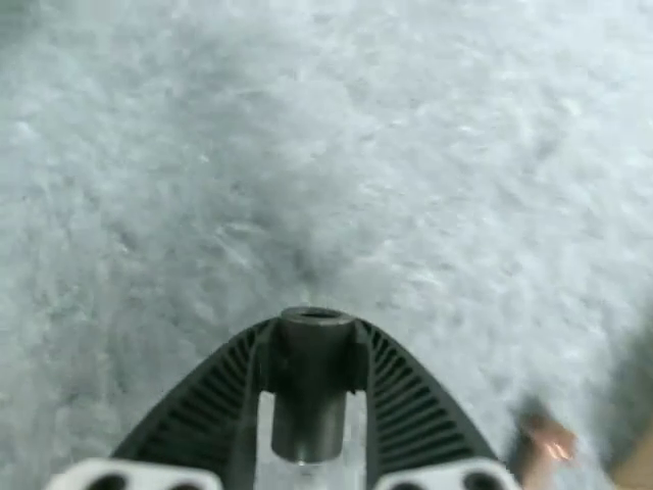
<question>In this picture, how far from the camera is the bolt at column 546, row 444, in inches?</question>
<answer>6.7 in</answer>
<question>In this picture, how far from the camera is the surface at column 131, row 56, in inches?</question>
<answer>8.6 in</answer>
<question>In this picture, how far from the camera is the surface at column 356, row 309, in inches?</question>
<answer>7.4 in</answer>
<question>In this picture, how far from the camera is the surface at column 308, row 406, in inches?</question>
<answer>4.3 in</answer>
<question>In this picture, how far from the camera is the surface at column 215, row 39, in inches?</question>
<answer>8.9 in</answer>
<question>In this picture, how far from the camera is the surface at column 613, row 427, in inches?</question>
<answer>7.2 in</answer>
